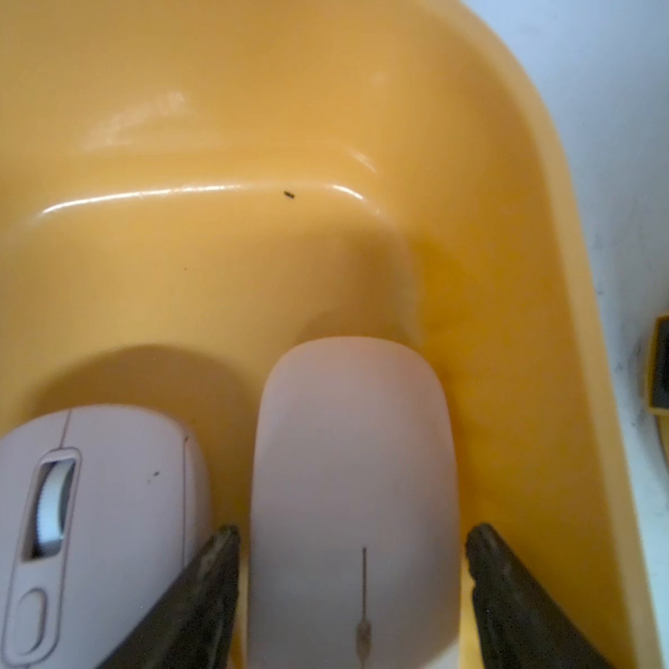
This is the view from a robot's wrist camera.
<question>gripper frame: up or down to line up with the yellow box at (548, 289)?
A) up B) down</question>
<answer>A)</answer>
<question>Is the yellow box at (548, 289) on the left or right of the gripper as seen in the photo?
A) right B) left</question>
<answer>A)</answer>
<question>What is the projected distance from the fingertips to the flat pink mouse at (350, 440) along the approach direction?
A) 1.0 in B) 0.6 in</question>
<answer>B)</answer>
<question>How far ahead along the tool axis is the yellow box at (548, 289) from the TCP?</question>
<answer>0.3 in</answer>
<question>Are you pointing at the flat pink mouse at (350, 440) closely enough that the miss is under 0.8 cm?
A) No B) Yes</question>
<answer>A)</answer>
